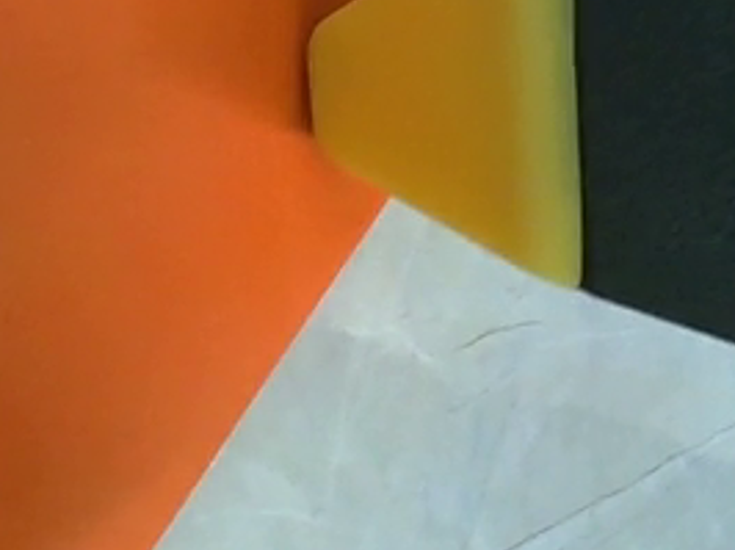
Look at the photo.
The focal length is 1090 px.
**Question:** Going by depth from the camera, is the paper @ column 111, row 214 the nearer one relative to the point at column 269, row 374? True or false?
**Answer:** True.

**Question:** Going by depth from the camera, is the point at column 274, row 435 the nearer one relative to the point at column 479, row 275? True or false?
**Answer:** True.

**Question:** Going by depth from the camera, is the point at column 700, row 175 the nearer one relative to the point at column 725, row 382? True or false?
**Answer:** True.

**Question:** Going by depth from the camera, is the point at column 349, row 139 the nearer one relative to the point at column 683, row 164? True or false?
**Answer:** False.

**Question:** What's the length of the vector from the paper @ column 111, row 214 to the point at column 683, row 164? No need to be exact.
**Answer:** 5 centimeters.

